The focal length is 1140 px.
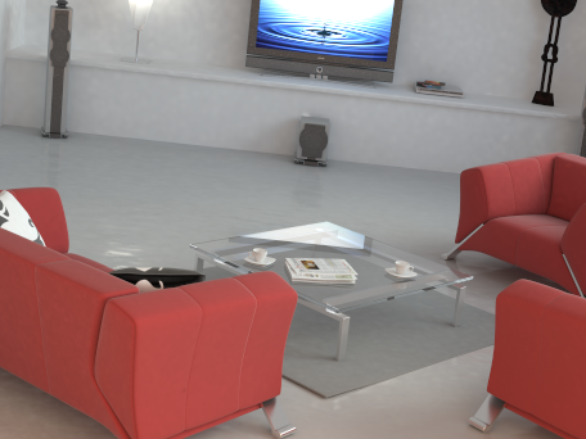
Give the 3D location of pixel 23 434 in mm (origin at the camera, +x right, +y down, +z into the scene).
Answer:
(-1086, 868, 4681)

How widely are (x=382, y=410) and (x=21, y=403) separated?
5.25ft

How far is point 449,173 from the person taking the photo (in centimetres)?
1017

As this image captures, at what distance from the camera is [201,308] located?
14.3ft

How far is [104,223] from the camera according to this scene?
7.60 metres

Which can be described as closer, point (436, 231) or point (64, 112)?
point (436, 231)

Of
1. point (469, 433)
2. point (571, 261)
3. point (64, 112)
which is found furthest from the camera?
point (64, 112)

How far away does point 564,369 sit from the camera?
4.84m

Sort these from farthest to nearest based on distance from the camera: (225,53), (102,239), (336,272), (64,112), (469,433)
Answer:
(225,53) > (64,112) > (102,239) > (336,272) > (469,433)

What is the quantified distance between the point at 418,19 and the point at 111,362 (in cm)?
687

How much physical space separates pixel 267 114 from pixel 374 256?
3843 millimetres

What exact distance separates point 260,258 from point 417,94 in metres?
4.45

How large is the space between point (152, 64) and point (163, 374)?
6227mm

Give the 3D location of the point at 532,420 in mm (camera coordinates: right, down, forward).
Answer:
(1062, 889, 5040)

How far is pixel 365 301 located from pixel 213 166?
13.0 feet

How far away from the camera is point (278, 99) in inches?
397

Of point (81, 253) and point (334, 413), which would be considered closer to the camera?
point (334, 413)

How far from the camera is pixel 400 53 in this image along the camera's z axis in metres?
10.6

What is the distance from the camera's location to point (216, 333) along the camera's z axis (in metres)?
4.48

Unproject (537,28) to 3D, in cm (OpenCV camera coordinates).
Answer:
(228, -177, 1047)

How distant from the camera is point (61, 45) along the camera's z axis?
966 cm

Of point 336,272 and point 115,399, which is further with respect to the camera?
point 336,272

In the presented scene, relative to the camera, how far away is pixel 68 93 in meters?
10.1
